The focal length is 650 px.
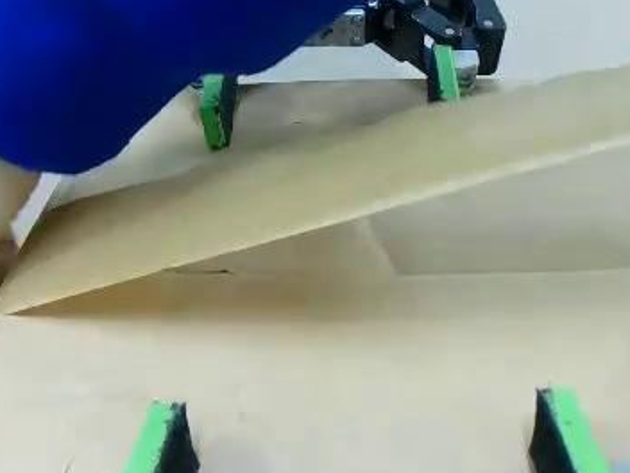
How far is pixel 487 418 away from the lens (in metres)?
0.145

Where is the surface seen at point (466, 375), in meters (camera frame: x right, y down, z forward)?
(0.037, 0.034, 0.155)

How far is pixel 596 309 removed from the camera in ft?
0.546

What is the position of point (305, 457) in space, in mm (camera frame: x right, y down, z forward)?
(-2, 50, 141)

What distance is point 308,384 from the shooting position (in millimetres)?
157

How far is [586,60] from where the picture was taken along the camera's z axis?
1.639 feet

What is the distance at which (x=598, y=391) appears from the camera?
147mm

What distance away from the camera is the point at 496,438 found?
141 millimetres

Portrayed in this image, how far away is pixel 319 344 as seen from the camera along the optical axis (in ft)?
0.546

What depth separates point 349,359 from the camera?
0.530 feet

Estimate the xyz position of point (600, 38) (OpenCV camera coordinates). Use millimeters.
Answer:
(259, -180, 534)

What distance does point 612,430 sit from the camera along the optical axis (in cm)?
13.9
